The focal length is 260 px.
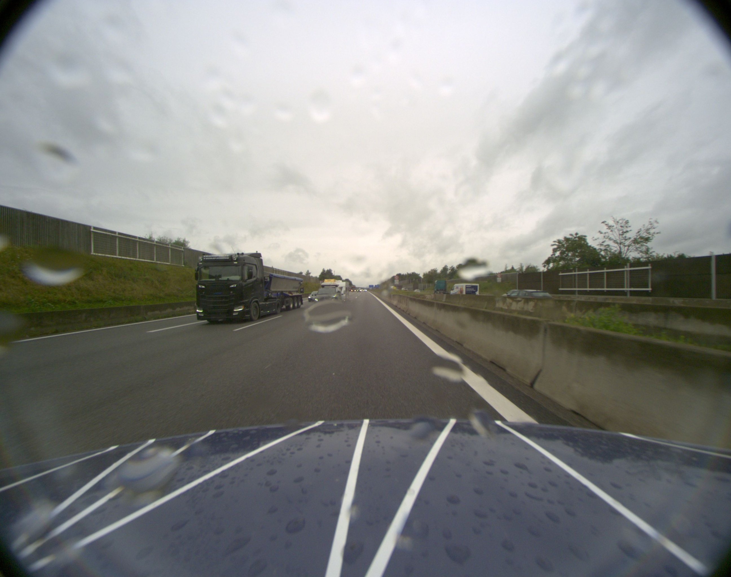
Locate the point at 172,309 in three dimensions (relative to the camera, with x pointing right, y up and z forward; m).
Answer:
(-13.98, -1.31, 18.45)

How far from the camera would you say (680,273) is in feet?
68.1

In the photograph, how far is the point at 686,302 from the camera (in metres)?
19.1

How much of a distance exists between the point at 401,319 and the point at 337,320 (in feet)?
11.2

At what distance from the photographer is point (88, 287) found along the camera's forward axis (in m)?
16.5

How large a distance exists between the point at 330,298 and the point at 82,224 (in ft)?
67.8

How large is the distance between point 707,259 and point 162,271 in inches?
1818

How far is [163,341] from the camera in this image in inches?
363

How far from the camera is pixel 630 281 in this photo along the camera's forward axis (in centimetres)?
2479

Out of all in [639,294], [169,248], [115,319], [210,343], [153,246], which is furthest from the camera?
[169,248]

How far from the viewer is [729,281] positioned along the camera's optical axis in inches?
706

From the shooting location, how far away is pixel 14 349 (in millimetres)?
8717

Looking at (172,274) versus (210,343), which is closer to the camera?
(210,343)

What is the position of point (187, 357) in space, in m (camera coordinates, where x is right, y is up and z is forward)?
(-4.82, -1.77, 6.88)

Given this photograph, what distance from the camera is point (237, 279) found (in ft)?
42.5

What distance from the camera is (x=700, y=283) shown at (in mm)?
19531

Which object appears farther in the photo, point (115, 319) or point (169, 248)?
point (169, 248)

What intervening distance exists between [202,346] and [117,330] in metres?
8.37

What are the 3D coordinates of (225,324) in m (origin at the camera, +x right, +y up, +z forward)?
(-7.59, -1.77, 13.73)

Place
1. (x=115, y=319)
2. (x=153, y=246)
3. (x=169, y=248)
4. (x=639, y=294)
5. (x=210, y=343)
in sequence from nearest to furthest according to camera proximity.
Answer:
(x=210, y=343) → (x=115, y=319) → (x=639, y=294) → (x=153, y=246) → (x=169, y=248)

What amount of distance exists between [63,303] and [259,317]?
11.0 meters

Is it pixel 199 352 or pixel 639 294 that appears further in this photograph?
pixel 639 294

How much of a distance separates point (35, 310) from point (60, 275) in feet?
23.9
